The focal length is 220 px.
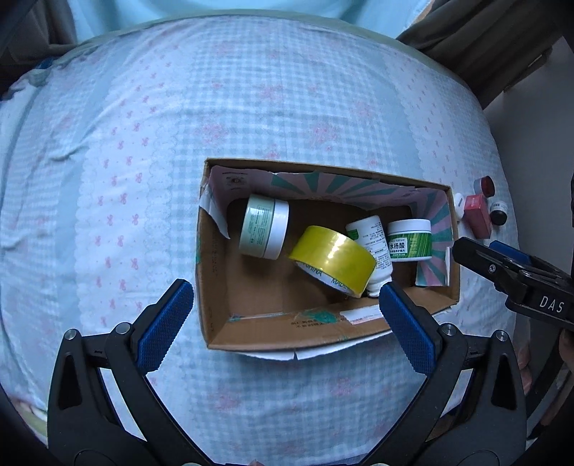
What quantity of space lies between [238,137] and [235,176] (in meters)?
0.112

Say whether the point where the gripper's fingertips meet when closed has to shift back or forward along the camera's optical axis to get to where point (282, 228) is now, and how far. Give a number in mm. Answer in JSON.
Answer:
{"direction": "forward", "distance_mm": 88}

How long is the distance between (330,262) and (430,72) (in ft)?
2.109

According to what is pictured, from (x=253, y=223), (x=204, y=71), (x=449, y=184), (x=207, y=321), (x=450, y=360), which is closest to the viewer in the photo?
(x=450, y=360)

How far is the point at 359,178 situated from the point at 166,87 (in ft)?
1.144

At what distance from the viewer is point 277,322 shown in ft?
0.754

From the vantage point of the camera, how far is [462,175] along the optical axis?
0.386 m

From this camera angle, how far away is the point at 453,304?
218 millimetres

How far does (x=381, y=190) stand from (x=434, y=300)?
0.559 ft

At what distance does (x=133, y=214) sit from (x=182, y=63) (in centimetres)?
29.4

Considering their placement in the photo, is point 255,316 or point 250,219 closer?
point 250,219

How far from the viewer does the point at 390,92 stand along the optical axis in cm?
38.0

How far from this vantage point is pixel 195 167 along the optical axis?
28.0 centimetres

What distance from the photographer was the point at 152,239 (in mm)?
253

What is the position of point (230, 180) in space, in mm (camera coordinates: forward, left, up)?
(226, 60, 40)

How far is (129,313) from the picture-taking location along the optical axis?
226mm

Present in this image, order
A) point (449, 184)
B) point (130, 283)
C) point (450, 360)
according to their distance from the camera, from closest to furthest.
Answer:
point (450, 360) → point (130, 283) → point (449, 184)

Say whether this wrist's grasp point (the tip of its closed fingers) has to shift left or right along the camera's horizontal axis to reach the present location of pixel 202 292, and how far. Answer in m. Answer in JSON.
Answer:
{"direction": "left", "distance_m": 0.071}

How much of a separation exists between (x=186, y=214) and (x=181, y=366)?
0.212 m

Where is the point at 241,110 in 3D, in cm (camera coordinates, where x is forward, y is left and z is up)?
(30.8, 7.0, 16.8)

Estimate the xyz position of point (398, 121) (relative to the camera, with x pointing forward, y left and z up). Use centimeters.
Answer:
(36.7, -22.0, 19.3)

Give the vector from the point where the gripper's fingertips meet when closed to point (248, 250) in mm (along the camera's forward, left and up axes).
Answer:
(89, 39, 3)

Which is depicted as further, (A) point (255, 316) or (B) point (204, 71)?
(B) point (204, 71)

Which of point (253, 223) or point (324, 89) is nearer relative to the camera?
point (253, 223)

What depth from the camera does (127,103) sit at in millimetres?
273

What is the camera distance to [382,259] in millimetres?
261

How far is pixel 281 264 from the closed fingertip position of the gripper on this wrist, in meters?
0.150
